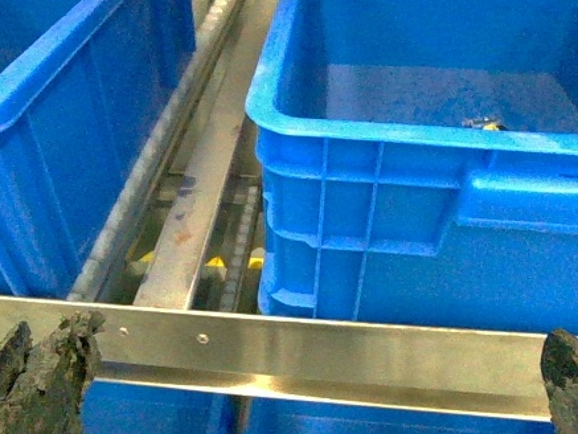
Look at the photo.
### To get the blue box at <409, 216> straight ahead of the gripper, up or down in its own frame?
Down.

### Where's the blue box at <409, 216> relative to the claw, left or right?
Right.

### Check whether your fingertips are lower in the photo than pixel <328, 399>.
No.

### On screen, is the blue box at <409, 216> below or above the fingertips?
Above.

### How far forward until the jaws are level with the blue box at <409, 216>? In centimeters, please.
Approx. 17.1 cm.

